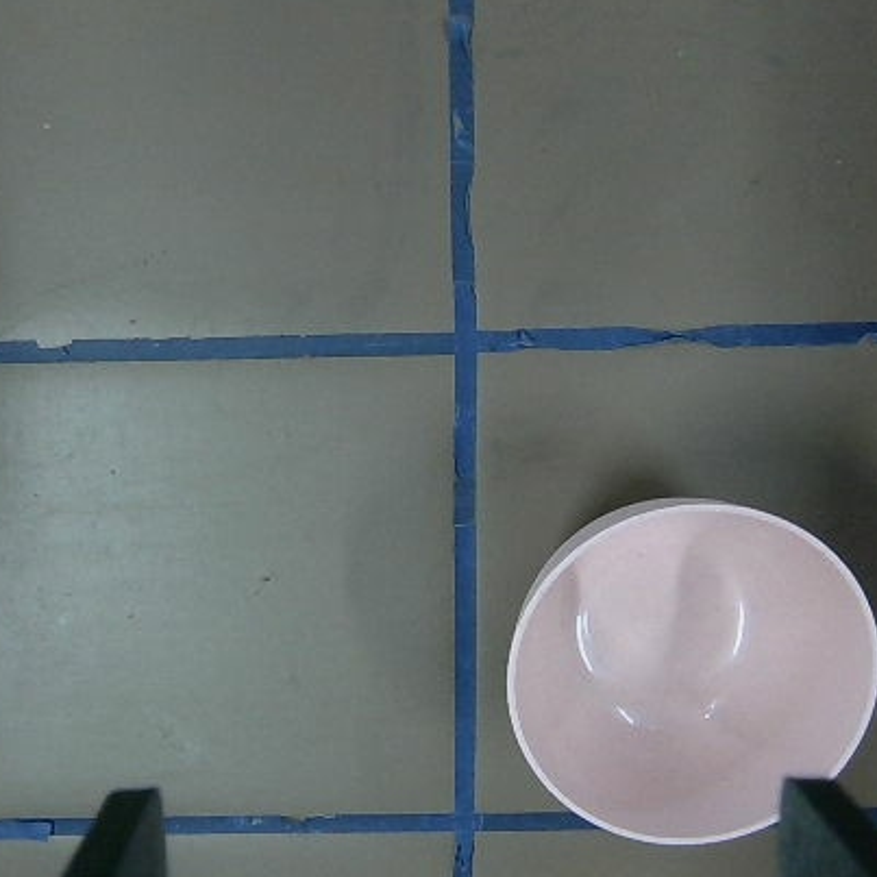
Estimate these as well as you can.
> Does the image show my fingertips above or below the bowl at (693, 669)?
below
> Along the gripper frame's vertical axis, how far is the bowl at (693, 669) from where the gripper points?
down 7.7 centimetres
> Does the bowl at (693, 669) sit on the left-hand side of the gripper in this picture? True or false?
false
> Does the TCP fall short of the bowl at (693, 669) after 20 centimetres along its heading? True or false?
true
